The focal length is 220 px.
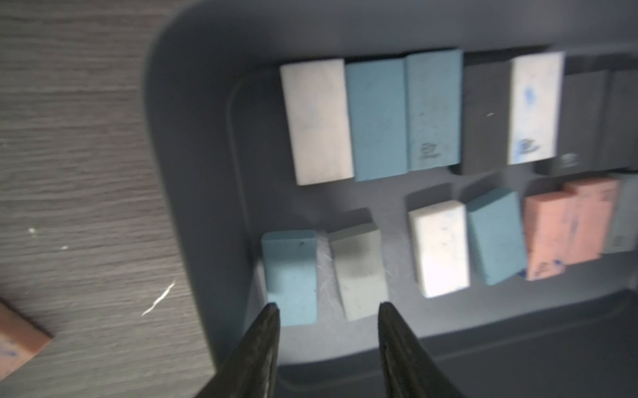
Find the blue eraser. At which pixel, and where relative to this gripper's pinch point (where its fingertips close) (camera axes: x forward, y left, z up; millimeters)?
(290,275), offset (11, 17, 13)

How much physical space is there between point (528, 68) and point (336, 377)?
182 mm

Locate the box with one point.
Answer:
(193, 138)

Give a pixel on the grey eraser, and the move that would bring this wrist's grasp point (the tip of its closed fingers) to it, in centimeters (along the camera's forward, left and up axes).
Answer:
(359,272), offset (1.8, -1.7, 1.2)

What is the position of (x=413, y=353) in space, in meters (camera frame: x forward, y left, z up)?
(0.066, -0.026, -0.045)

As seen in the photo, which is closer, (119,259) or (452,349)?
(119,259)

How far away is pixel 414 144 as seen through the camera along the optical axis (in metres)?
0.10

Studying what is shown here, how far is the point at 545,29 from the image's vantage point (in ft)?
0.27

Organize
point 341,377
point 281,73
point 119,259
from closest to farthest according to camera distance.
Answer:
point 281,73
point 119,259
point 341,377

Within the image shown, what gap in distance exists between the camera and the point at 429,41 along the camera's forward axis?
81 mm

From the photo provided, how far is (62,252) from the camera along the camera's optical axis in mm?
98

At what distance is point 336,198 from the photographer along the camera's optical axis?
110 mm

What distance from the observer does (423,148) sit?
9.7cm

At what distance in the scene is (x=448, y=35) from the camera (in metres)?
0.08

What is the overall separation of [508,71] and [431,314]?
0.13 metres

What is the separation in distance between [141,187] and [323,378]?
14.1cm

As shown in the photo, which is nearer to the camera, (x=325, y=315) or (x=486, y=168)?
(x=486, y=168)

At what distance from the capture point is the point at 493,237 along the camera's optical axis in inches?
4.45

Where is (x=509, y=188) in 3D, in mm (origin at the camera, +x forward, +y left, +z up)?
(115, -95, 2)

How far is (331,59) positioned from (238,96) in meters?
0.04
